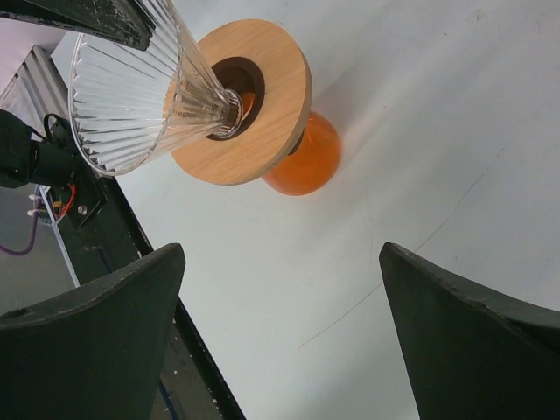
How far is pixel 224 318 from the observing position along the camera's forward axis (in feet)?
1.27

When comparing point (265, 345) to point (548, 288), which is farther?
point (265, 345)

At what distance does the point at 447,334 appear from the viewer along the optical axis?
90mm

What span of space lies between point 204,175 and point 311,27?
252mm

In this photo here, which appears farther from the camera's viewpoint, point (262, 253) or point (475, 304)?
point (262, 253)

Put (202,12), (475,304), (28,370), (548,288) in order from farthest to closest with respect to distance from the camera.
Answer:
(202,12) > (548,288) > (475,304) > (28,370)

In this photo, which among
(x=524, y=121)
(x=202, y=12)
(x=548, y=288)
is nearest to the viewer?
(x=548, y=288)

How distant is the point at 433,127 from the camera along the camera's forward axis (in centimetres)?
31.5

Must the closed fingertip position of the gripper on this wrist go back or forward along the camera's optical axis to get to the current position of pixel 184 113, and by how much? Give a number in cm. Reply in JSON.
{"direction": "forward", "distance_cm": 2.7}

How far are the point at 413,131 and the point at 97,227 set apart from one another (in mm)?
445

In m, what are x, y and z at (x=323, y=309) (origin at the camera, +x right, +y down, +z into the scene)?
(0.039, 0.096, 0.337)

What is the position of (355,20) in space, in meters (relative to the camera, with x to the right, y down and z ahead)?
(0.077, -0.206, 0.366)

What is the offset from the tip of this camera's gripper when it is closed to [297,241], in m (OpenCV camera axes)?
(0.016, 0.013, 0.210)

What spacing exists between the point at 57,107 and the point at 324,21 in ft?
1.62

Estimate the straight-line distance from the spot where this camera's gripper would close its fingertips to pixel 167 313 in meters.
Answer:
0.05

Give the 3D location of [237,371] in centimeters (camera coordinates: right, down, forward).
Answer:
(-5.0, 17.3, 36.9)

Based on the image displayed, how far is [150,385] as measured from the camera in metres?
0.11

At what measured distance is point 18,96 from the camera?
659 millimetres

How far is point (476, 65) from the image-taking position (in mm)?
307

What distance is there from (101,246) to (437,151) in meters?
0.45

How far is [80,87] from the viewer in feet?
0.67

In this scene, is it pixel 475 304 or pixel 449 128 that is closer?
pixel 475 304

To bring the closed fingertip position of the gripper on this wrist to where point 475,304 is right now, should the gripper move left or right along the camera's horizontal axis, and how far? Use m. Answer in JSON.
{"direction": "right", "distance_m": 0.047}

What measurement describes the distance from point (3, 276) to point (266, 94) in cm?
64.0

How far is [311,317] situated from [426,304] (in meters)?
0.25

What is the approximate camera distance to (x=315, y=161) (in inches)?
12.58

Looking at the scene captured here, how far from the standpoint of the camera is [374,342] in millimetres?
312
